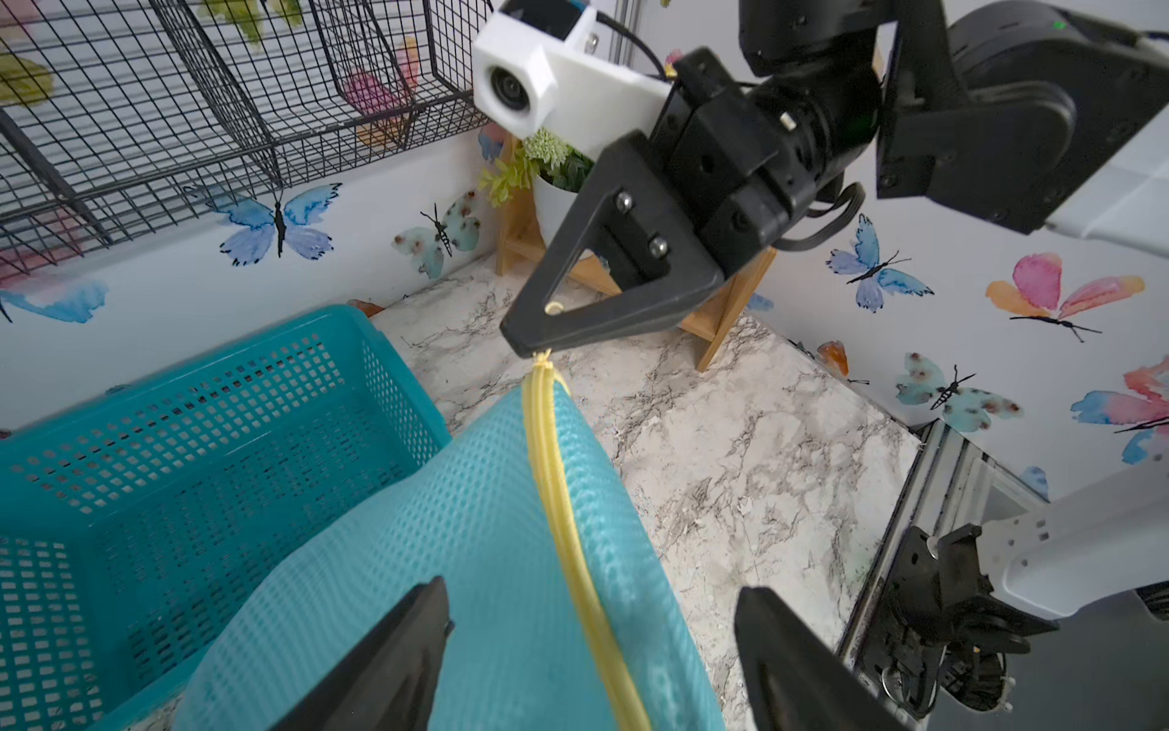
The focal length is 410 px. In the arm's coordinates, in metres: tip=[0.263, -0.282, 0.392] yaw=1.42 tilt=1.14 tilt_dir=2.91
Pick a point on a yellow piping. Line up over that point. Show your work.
Yellow piping: at (564, 526)
Going straight down, the gripper lands at: (583, 615)
Error right in the picture: about -0.005 m
Error up in the picture: about 0.020 m
Picture right, in the arm's axes = (cos(yaw), sin(yaw)) = (cos(1.42), sin(1.42)) = (0.150, 0.989)
Picture up, in the arm's axes = (-sin(yaw), cos(yaw)) = (-0.989, 0.150)
Move = error right * picture right + error up * picture up = -0.005 * (0.150, 0.989) + 0.020 * (-0.989, 0.150) = (-0.021, -0.002) m
New position = tip + move = (0.263, -0.282) + (-0.021, -0.002) = (0.242, -0.284) m
Distance to move = sqrt((-0.021)^2 + (-0.002)^2) = 0.021 m
Already lined up (within 0.02 m)? 0.021 >= 0.02, so no
